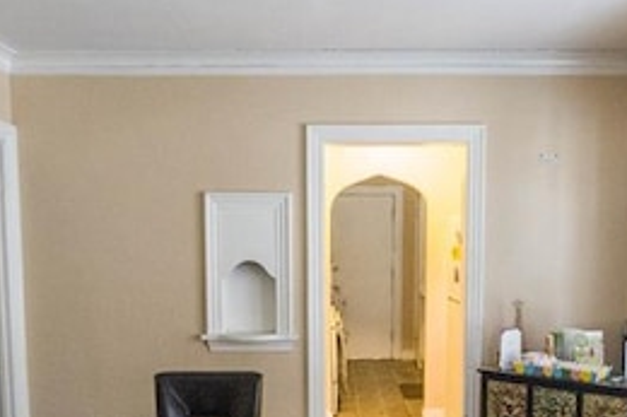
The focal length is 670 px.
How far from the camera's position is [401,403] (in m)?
5.74

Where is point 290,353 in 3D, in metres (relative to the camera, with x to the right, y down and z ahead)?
(-0.12, 0.78, 3.48)

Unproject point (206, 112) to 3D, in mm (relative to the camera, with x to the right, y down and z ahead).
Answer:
(-542, -468, 3585)

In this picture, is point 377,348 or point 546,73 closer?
point 546,73

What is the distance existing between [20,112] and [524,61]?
2579mm

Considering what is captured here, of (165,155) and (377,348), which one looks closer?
(165,155)

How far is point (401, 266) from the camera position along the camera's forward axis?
25.7ft

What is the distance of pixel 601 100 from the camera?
3497 millimetres

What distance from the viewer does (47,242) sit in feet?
11.7

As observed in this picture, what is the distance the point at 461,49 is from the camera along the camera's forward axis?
344 cm

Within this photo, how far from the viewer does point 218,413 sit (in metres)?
2.59

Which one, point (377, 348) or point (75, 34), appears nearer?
point (75, 34)

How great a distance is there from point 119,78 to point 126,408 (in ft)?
5.64

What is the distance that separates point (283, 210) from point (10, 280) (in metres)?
1.43

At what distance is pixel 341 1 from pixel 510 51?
1099 mm

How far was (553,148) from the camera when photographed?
11.5ft

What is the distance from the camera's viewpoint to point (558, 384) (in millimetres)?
2981

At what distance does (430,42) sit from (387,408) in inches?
133

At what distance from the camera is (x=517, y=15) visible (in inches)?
115

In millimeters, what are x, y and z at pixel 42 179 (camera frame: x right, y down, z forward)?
(-1391, -122, 3579)

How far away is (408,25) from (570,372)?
173 cm
